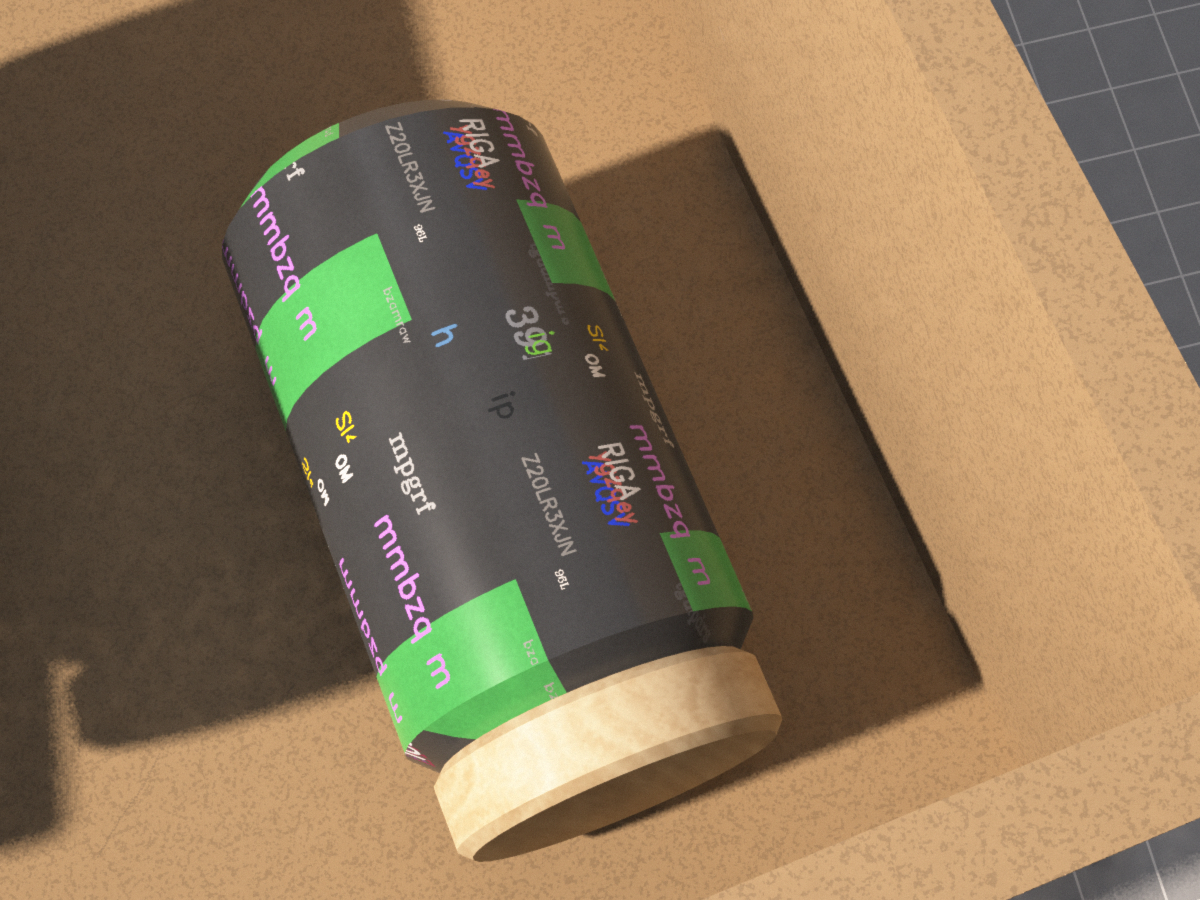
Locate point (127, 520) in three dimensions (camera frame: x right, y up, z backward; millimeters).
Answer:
(-92, -14, -360)

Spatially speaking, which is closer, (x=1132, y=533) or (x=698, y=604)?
(x=1132, y=533)

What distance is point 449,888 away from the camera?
0.338 metres

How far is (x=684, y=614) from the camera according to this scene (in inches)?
11.58

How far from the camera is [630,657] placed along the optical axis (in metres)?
0.291

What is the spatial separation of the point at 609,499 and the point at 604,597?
17 mm

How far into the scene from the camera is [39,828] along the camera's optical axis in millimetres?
342

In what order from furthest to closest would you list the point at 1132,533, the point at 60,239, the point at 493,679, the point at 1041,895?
1. the point at 60,239
2. the point at 1041,895
3. the point at 493,679
4. the point at 1132,533

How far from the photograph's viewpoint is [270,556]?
0.358 metres

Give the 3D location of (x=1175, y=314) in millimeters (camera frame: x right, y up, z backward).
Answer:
(116, 27, -375)

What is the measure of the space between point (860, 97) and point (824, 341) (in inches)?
3.34

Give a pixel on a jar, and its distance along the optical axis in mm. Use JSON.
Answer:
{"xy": [494, 476], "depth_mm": 296}

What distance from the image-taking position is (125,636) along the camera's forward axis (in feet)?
1.159

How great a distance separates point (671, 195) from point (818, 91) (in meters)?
0.077

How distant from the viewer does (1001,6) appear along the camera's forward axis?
1.304ft

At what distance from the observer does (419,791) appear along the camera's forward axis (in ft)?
1.127

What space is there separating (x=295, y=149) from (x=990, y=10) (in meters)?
0.125

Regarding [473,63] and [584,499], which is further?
[473,63]
